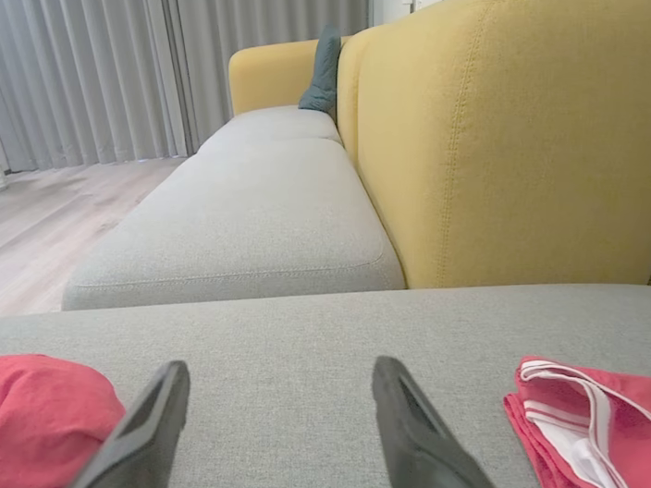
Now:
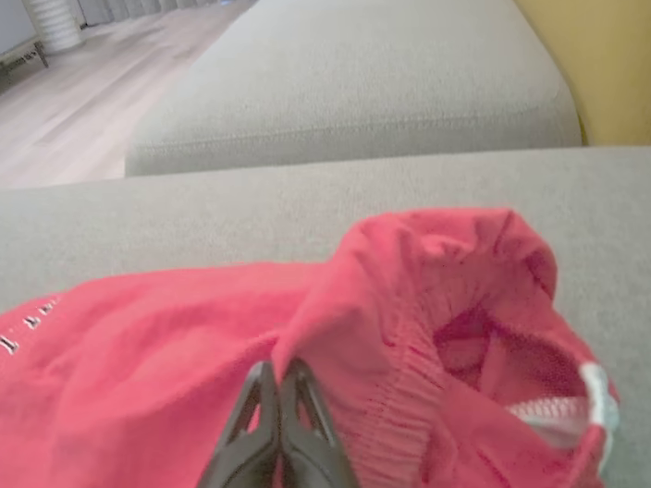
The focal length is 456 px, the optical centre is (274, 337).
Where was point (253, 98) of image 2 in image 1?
[171, 252]
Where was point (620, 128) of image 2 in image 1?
[421, 275]
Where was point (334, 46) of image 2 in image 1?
[231, 217]
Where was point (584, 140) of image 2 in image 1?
[404, 282]
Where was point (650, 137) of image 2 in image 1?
[438, 281]
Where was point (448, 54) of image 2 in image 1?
[310, 226]
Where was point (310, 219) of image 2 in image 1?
[211, 339]
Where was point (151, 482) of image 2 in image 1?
hidden
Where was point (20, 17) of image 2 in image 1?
out of view
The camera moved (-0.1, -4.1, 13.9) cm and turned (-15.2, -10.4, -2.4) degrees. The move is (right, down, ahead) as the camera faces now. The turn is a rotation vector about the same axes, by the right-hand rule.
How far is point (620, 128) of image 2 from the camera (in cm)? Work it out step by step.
In image 1: (421, 275)
Lens distortion: too large to triangulate
Depth ≈ 43.6 cm
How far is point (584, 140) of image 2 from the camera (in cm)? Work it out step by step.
In image 1: (404, 282)
Lens distortion: too large to triangulate
Depth ≈ 49.0 cm
